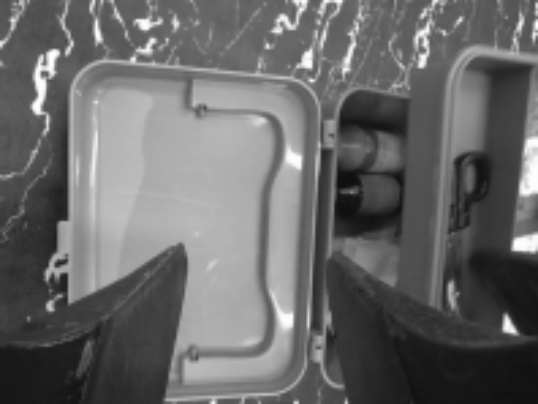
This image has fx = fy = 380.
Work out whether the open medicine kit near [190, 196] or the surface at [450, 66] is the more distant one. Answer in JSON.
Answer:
{"estimate": "open medicine kit near [190, 196]"}
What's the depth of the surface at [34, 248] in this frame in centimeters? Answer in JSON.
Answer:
{"estimate_cm": 28.8}
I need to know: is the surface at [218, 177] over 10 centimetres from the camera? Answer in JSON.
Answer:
{"estimate": true}
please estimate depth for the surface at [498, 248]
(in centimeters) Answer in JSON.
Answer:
{"estimate_cm": 24.1}
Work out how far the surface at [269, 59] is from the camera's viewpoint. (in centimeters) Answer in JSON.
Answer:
{"estimate_cm": 36.4}
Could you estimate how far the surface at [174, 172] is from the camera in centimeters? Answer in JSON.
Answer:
{"estimate_cm": 25.2}
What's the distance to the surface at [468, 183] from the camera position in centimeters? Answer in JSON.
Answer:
{"estimate_cm": 23.6}
